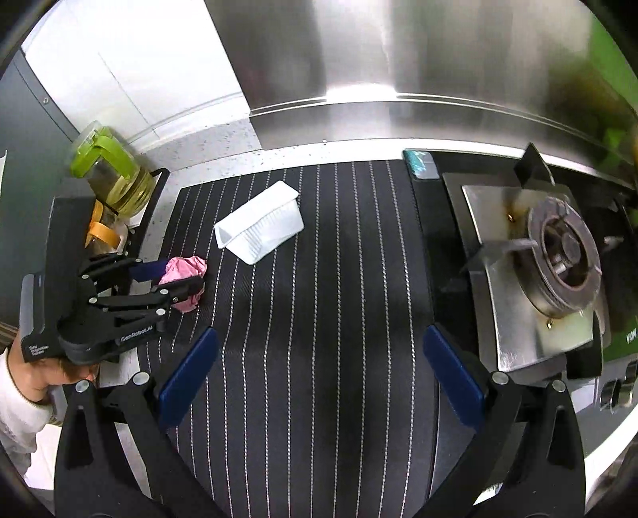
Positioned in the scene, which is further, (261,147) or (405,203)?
(261,147)

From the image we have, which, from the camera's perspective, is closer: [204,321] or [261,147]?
[204,321]

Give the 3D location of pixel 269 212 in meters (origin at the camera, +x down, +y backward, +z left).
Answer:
(-0.038, -0.194, 0.041)

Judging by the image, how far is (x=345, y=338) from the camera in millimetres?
192

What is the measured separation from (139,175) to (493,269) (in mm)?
456

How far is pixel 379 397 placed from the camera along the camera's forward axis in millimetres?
168

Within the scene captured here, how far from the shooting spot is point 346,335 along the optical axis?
193 millimetres

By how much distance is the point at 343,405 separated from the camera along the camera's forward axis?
170mm

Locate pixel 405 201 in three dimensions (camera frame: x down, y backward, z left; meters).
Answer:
(-0.059, -0.235, -0.088)

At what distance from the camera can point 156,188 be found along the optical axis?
0.995ft

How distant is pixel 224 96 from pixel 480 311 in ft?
1.15

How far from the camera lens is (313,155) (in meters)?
0.28

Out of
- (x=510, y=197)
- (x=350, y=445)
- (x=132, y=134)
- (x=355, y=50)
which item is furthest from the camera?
(x=132, y=134)

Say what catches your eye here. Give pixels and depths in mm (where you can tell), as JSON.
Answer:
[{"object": "gas stove", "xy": [558, 255]}, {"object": "steel backsplash", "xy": [398, 68], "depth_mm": 194}, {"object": "ball", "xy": [184, 271], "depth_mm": 207}]

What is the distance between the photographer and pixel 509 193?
207mm

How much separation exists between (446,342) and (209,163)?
357mm

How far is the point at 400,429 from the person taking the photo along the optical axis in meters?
0.15

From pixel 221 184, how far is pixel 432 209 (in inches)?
9.99
